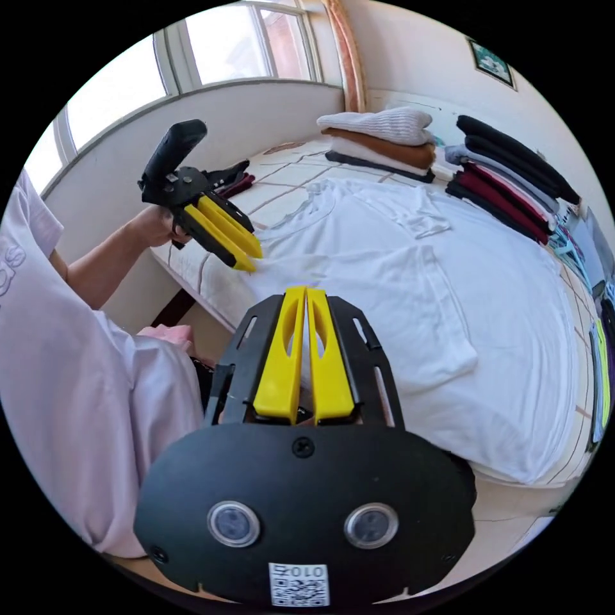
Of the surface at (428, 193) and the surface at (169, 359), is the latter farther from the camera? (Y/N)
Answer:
N
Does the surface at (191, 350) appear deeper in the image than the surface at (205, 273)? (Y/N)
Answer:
Y
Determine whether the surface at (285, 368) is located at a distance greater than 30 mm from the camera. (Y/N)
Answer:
Y
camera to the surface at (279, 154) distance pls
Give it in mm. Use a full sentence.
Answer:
The surface at (279, 154) is at a depth of 699 mm.
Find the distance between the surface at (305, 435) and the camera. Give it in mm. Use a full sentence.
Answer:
The surface at (305, 435) sits 48 mm from the camera.
